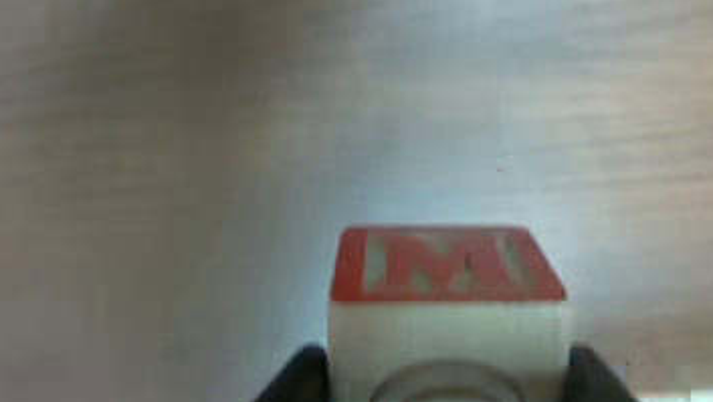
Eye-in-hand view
depth of point <198, 203> ... 0.195 meters
point <352, 124> or point <681, 338> in front ... point <352, 124>
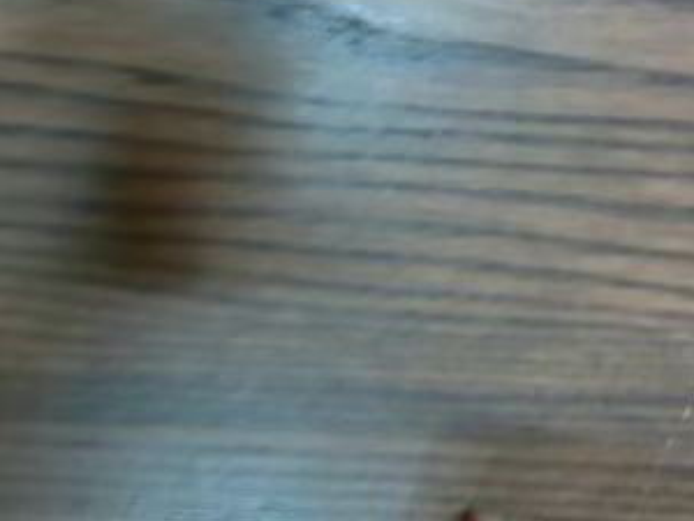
depth of point <551, 211> ... 0.141 meters
point <523, 459> or point <107, 281> in front ... point <107, 281>
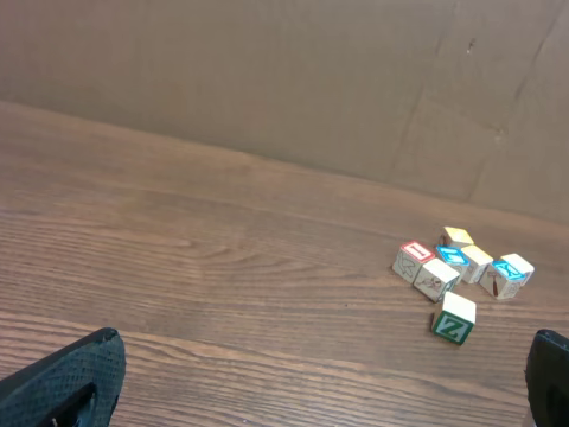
depth of point <24, 239> ... 0.356 meters
point <113, 80> or point <138, 367> in front ... point <138, 367>
